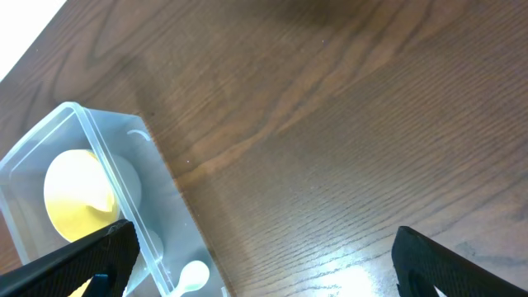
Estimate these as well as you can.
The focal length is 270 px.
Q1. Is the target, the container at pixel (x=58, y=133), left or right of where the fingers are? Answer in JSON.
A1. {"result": "left"}

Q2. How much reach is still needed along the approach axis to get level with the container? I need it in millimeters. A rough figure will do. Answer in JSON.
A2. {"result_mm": 215}

